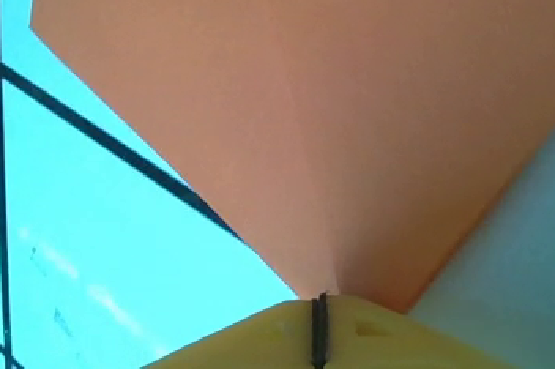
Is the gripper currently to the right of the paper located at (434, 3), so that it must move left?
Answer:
no
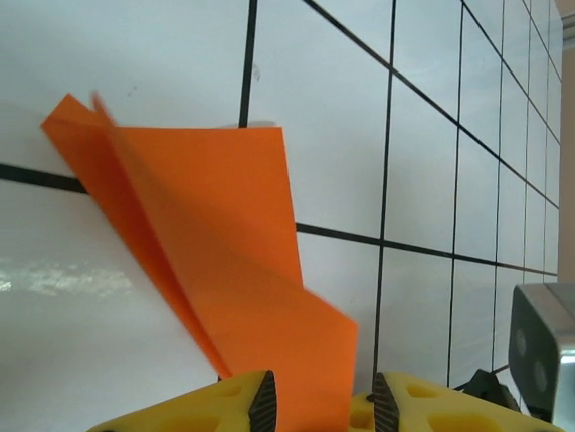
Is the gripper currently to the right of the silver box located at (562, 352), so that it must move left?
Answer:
no
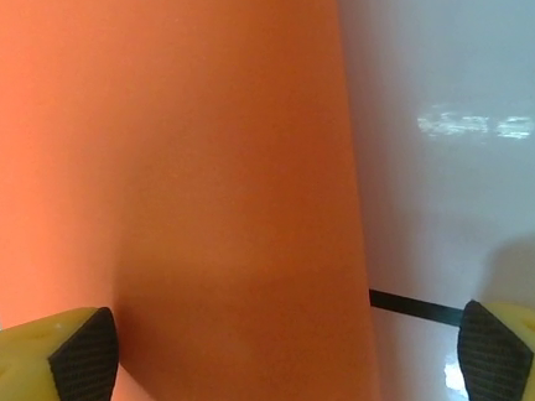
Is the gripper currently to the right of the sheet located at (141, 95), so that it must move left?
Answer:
yes
